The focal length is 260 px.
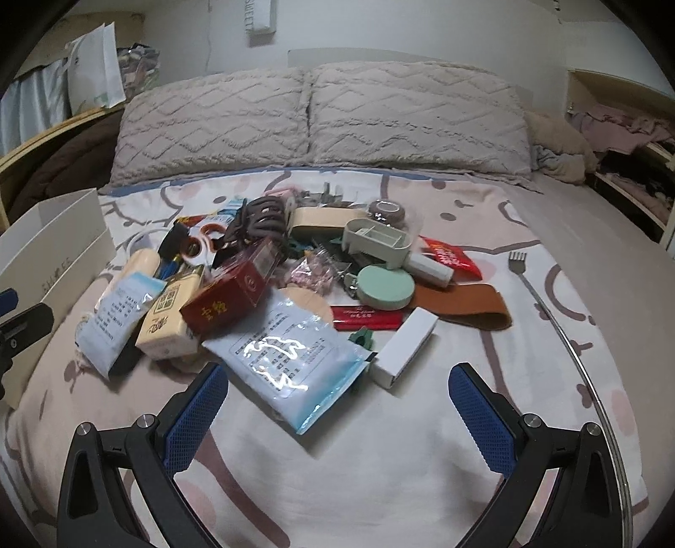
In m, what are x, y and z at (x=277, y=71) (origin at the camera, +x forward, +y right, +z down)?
(0.551, -0.184, -0.652)

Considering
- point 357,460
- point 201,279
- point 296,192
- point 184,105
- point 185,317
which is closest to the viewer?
point 357,460

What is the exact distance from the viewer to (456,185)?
0.386 meters

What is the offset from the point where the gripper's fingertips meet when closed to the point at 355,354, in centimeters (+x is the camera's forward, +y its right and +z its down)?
(2.9, 0.8, 0.3)

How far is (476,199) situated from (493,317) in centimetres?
27.2

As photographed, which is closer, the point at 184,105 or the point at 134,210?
the point at 134,210

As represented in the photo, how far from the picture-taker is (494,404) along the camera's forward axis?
0.073m

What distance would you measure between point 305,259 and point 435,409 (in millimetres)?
165

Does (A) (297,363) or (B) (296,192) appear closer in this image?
(A) (297,363)

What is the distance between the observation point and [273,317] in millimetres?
168

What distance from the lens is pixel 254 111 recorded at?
55.0 cm

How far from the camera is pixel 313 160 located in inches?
23.04

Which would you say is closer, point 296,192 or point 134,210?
point 296,192

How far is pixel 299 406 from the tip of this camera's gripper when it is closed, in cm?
3.5

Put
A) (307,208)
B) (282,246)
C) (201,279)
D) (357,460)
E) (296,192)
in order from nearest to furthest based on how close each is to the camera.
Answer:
(357,460) < (201,279) < (282,246) < (307,208) < (296,192)

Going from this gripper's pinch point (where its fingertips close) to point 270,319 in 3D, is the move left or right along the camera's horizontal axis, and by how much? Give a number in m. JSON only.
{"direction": "left", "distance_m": 0.047}

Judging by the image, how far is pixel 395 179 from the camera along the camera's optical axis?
395 millimetres

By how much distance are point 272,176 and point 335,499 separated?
0.440 m

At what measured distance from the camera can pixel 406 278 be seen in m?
0.220

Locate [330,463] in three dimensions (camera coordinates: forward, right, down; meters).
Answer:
(0.124, -0.005, 0.098)

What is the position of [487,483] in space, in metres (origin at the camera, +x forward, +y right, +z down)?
(0.104, 0.088, 0.114)

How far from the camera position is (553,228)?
1.243 feet

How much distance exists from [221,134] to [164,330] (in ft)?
2.029

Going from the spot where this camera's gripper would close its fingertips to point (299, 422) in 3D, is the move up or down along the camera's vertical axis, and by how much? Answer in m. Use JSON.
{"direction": "down", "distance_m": 0.034}

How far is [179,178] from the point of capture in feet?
1.844

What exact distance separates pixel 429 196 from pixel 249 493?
1.405ft

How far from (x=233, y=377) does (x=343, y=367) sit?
0.078m
